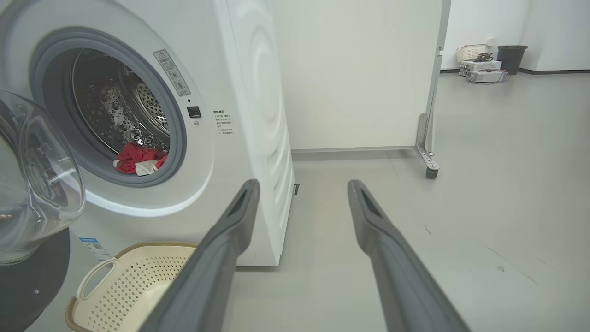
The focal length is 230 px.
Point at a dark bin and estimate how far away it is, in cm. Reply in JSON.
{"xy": [511, 57], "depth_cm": 200.1}
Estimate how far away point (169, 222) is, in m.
0.551
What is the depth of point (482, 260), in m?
0.584
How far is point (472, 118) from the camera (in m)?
1.375
